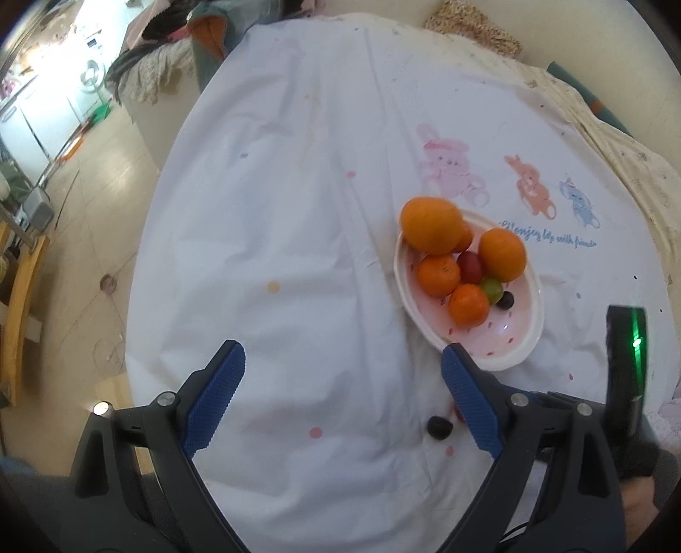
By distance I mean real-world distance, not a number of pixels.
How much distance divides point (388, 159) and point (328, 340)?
0.245 meters

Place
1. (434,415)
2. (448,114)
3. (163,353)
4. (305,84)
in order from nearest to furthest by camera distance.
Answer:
1. (163,353)
2. (434,415)
3. (305,84)
4. (448,114)

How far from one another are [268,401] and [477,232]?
295 millimetres

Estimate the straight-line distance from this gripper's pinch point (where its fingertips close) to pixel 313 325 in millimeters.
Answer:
82

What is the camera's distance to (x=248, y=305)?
0.203m

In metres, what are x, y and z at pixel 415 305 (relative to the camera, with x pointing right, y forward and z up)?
(0.068, 0.235, -0.030)

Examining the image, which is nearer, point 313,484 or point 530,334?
point 313,484

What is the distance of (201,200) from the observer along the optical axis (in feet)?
0.793

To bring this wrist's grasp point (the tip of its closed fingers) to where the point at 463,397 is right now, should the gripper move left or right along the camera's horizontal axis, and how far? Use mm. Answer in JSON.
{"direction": "right", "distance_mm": 47}

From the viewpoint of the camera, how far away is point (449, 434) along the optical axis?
193mm

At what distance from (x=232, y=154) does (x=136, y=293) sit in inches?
7.65

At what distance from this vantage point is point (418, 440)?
19.0 cm

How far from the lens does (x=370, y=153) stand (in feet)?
1.047

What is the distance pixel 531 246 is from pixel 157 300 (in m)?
0.458

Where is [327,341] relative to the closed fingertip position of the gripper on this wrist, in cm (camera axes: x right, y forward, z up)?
(-1.1, 7.6, -2.0)

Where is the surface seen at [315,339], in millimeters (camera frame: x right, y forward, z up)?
(-21, 205, -53)

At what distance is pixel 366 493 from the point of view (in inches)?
6.17

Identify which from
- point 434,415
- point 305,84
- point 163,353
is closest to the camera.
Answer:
point 163,353

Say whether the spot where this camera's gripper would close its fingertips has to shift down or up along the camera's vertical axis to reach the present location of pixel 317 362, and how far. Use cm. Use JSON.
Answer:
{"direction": "down", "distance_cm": 3.5}

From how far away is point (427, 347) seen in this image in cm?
23.1

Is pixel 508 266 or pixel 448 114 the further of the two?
pixel 448 114

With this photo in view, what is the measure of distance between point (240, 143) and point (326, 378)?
0.285 metres

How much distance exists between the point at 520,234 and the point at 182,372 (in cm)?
42.7

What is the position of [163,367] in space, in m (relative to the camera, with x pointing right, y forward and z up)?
(-0.154, 0.178, -0.082)

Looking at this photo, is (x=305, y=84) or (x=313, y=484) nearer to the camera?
(x=313, y=484)

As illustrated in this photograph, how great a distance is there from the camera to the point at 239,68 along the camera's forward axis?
10.71 inches

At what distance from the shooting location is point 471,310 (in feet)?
0.733
